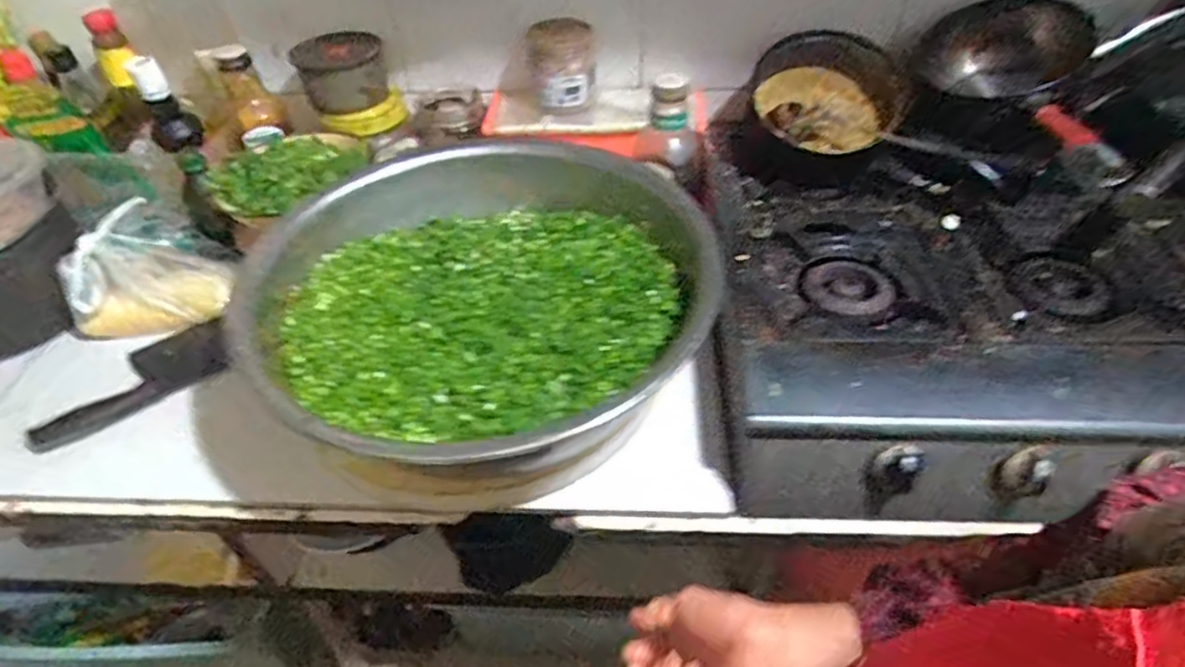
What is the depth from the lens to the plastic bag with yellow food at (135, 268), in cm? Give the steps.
Edge pixels: (56, 268), (234, 268)
True size across the view ≈ 20.9 cm
Size in the image = 234 − 56 = 178 px
Focal length ≈ 670 px
Distance from the camera = focal length × true size / size in the image = 670 × 20.9 / 178 = 78.7 cm
